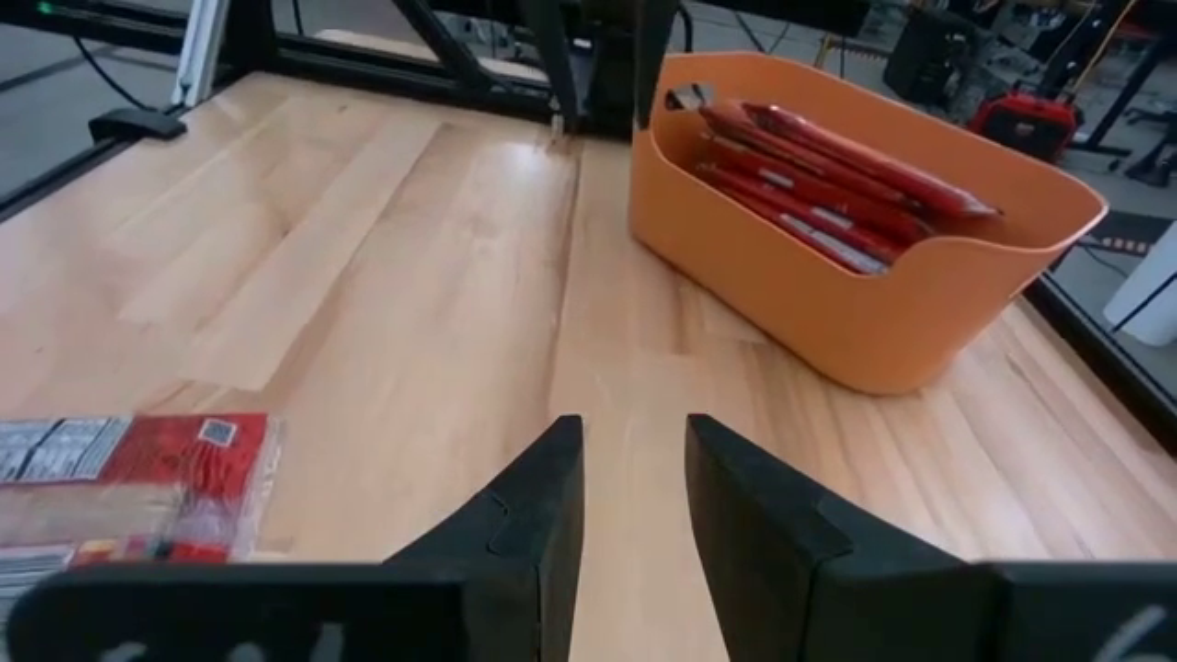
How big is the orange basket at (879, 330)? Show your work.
Real size: about 24.0 cm
Opposite edges: (633, 146), (1008, 300)
Apparent size = sqrt((1008 - 633)^2 + (300 - 146)^2) = 405 px
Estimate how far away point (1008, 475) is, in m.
0.330
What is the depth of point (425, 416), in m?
0.292
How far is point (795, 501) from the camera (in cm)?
7.1
